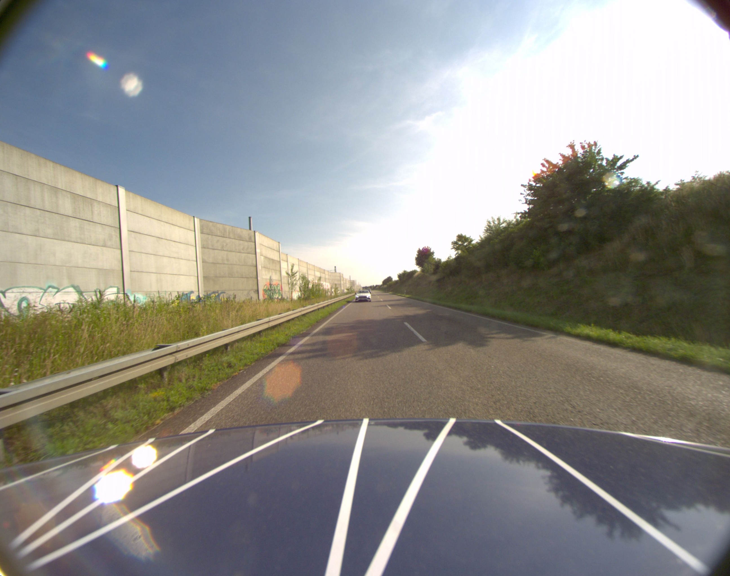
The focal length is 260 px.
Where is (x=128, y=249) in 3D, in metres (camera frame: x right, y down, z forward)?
(-11.66, -2.05, 12.56)

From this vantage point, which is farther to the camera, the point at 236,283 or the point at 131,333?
the point at 236,283

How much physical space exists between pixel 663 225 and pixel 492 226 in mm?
21081

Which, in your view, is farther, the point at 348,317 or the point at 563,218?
the point at 563,218

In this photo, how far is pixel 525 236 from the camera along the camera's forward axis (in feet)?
70.2

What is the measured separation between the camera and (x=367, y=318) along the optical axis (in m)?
14.4

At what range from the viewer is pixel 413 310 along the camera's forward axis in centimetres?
1794

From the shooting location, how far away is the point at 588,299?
36.0 feet

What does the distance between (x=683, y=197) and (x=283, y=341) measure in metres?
19.1

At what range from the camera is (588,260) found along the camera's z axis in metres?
14.0

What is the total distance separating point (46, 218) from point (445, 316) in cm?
1712

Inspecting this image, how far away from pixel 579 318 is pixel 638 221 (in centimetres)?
814

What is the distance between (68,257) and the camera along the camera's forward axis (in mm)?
10080

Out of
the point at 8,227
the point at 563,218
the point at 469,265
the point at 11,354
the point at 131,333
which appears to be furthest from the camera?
the point at 469,265

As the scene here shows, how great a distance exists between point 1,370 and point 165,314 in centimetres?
395

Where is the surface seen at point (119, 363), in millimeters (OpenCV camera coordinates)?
(-5491, 1610, 5705)

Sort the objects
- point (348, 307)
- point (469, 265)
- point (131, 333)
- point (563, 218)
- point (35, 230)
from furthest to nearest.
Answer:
point (469, 265), point (348, 307), point (563, 218), point (35, 230), point (131, 333)

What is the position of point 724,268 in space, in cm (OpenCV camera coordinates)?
(1096, -69, 784)

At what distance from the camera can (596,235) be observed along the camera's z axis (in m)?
14.0

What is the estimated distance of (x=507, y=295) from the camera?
17.7m

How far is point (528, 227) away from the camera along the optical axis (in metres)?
21.5

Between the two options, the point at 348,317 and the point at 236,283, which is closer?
the point at 348,317

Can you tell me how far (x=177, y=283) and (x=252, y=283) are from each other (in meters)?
6.11
